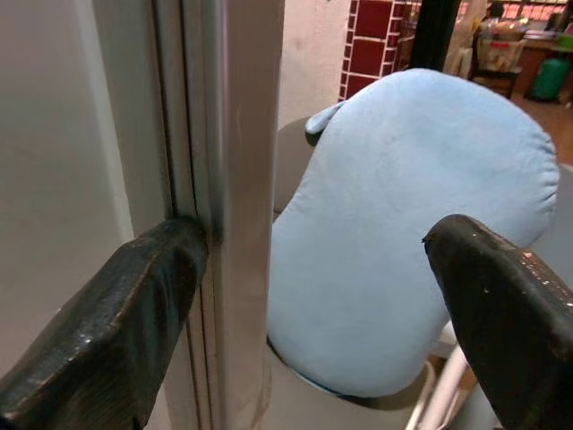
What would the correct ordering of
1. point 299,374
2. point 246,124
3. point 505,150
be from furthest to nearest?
point 299,374 → point 505,150 → point 246,124

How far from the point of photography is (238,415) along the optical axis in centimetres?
15.2

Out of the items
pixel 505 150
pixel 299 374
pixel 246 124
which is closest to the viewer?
pixel 246 124

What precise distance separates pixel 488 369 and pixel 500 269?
0.023 meters

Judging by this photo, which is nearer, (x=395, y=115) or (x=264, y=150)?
(x=264, y=150)

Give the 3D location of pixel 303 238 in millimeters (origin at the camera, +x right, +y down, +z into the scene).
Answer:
(25, 40, 530)

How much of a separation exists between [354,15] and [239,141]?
0.554 m

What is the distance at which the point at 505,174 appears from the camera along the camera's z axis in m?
0.392

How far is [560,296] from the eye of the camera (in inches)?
2.47

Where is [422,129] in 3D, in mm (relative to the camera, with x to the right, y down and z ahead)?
(168, -101, 446)

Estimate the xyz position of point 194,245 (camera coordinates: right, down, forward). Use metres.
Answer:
(-0.022, 0.008, 0.087)

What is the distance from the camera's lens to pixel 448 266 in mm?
93

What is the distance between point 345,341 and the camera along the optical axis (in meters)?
0.480

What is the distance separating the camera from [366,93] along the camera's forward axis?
50.6 cm

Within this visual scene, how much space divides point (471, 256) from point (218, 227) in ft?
0.208

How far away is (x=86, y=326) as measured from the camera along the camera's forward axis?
0.057m

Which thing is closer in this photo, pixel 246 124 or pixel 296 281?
pixel 246 124

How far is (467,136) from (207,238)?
1.329ft

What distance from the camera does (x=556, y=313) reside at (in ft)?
0.199

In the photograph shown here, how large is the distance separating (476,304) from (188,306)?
0.067m

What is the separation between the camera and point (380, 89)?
49.2 cm

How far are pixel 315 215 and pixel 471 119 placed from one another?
0.756 ft

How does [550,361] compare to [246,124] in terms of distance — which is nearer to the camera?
[550,361]
